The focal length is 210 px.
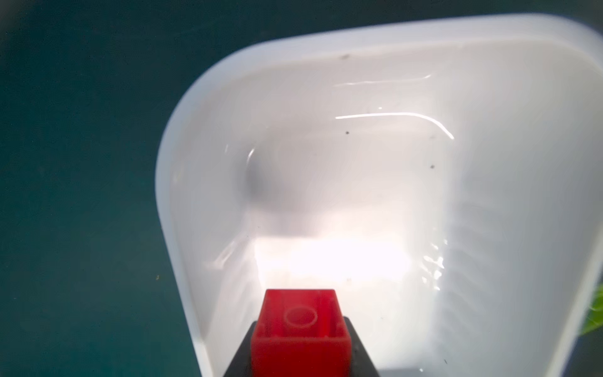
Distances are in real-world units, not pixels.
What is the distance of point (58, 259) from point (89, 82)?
0.13 meters

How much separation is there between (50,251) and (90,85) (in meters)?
0.12

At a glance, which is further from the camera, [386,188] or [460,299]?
[460,299]

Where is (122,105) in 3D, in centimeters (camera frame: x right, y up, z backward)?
(-10.8, 5.5, -12.9)

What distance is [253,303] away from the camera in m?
0.15

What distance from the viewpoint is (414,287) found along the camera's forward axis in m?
0.15

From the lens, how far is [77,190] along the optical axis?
0.479 ft

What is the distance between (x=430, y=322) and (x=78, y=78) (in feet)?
0.92

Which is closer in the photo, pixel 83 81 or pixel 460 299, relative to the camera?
pixel 83 81

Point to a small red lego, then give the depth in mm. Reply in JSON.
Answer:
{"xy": [300, 313], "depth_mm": 83}

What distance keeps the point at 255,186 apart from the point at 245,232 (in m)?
0.03

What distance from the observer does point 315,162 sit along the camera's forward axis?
130 mm

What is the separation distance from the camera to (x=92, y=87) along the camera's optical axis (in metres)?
0.13

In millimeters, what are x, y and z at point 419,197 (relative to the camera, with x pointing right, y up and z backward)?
(76, 3, -133)

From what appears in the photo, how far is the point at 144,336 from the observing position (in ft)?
0.60

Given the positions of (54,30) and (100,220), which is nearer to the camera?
(54,30)

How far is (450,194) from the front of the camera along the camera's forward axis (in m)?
0.13

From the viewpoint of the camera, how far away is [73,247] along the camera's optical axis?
0.16 metres
